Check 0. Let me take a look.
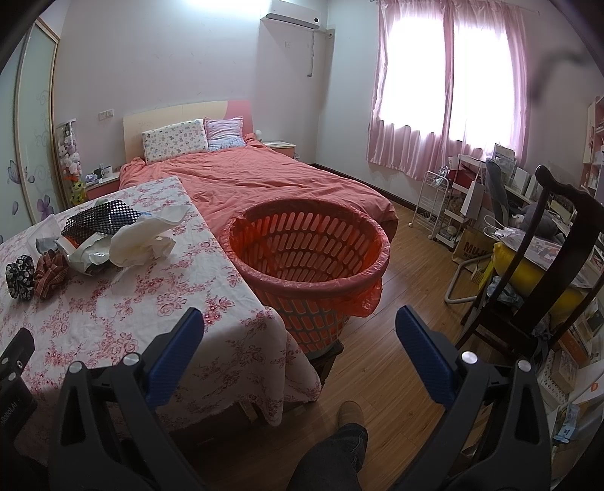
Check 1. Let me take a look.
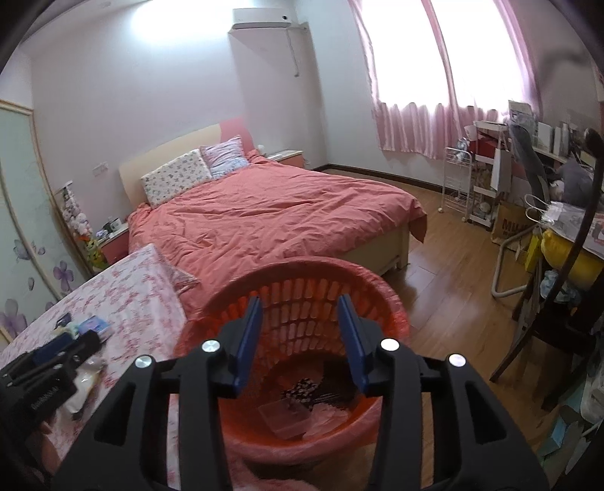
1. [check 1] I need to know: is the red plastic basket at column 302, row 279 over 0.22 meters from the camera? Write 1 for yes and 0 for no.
1
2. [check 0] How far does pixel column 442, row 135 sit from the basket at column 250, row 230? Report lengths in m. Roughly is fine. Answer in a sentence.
Measured in 3D, the distance from the basket at column 250, row 230 to pixel column 442, row 135 is 2.2 meters.
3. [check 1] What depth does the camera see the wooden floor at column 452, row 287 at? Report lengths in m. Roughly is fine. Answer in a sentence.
The camera is separated from the wooden floor at column 452, row 287 by 1.1 meters.
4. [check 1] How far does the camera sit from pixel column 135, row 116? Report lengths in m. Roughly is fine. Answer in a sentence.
The range from the camera to pixel column 135, row 116 is 1.7 meters.
